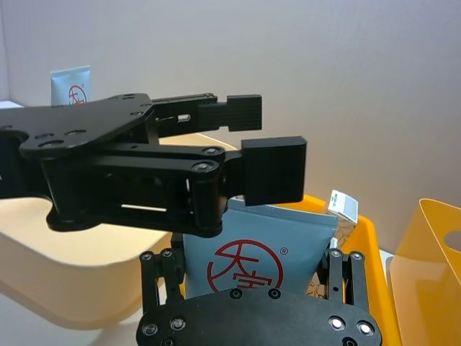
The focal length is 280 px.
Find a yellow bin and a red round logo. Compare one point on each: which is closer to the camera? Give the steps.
Yellow bin: at (362, 241), depth ≈ 36.7 cm
Red round logo: at (242, 269), depth ≈ 13.2 cm
Compare the depths: 13.2 < 36.7
Answer: red round logo
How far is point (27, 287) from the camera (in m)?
0.24
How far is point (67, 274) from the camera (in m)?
0.21
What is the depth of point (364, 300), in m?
0.11
